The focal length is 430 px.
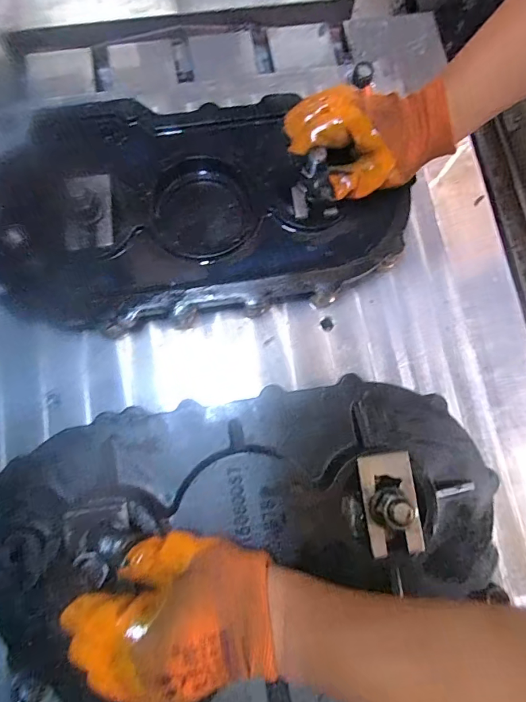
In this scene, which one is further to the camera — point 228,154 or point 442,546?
point 228,154

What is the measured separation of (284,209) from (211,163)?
0.091 meters

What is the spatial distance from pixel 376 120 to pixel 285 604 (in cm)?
36.8

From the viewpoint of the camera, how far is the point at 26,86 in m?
0.508

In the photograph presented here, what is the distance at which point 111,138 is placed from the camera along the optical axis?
0.425m

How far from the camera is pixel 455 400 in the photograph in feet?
1.371

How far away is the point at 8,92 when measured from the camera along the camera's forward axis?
503 millimetres

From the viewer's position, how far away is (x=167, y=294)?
0.389m

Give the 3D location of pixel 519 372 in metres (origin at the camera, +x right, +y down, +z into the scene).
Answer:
(0.278, 0.023, 0.462)

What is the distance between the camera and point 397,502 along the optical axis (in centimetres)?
29.9

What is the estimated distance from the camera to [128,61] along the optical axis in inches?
20.57

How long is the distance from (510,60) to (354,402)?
286mm

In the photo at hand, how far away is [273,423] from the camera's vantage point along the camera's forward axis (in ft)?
1.182

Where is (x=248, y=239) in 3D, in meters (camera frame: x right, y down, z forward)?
(-0.013, -0.107, 0.410)

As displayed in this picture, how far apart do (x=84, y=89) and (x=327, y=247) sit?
374mm

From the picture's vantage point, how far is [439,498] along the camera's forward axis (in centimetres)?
34.3

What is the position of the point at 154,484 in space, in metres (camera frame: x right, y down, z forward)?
(-0.086, 0.106, 0.339)

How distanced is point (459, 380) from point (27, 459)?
39.9 centimetres

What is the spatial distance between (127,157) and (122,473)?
0.981 feet

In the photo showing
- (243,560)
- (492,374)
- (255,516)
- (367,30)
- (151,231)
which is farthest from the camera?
(367,30)

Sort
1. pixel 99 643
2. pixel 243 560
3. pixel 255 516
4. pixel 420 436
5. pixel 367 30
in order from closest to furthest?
1. pixel 99 643
2. pixel 243 560
3. pixel 255 516
4. pixel 420 436
5. pixel 367 30

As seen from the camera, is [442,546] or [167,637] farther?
[442,546]

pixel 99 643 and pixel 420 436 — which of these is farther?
pixel 420 436
